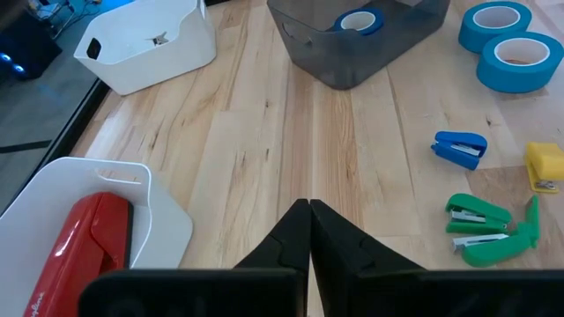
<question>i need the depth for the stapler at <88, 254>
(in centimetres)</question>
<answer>24 centimetres</answer>
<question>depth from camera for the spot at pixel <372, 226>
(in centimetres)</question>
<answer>23 centimetres</answer>
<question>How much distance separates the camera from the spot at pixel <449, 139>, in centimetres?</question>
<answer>24 centimetres</answer>
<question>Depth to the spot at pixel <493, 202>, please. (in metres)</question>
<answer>0.22 metres</answer>
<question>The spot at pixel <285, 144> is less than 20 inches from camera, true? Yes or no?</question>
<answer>Yes</answer>
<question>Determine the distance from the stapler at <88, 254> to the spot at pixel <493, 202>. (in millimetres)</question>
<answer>332 millimetres</answer>
